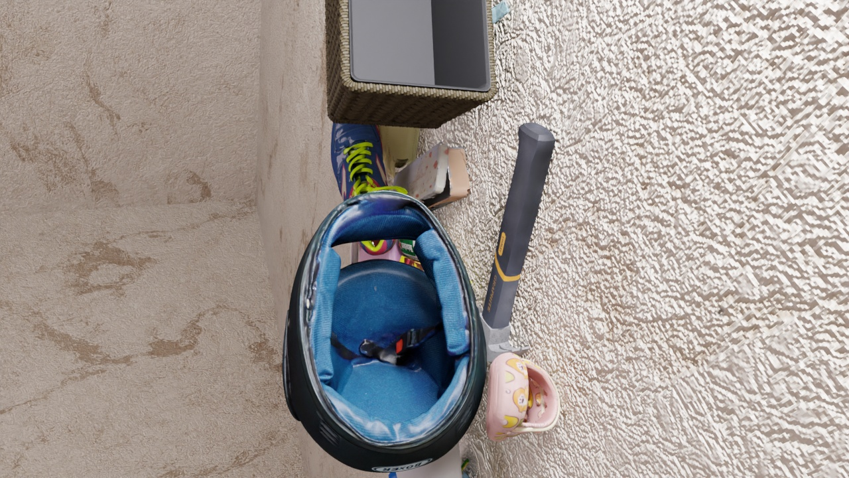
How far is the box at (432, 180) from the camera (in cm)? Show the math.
Opposite edges: (394, 180), (470, 181)
Actual size across the view ≈ 11.6 cm
Size in the image = √((470 − 394)² + (181 − 180)²) = 76 px
Focal length ≈ 610 px
Depth = focal length × actual size ÷ size in the image = 610 × 11.6 ÷ 76 = 93.1 cm
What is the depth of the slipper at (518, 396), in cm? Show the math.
Opposite edges: (509, 352), (508, 437)
Actual size across the view ≈ 9.4 cm
Size in the image = √((509 − 508)² + (437 − 352)²) = 85 px
Depth = focal length × actual size ÷ size in the image = 610 × 9.4 ÷ 85 = 67.5 cm
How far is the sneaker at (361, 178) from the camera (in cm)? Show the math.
Opposite edges: (336, 123), (387, 252)
Actual size across the view ≈ 21.3 cm
Size in the image = √((387 − 336)² + (252 − 123)²) = 139 px
Depth = focal length × actual size ÷ size in the image = 610 × 21.3 ÷ 139 = 93.5 cm
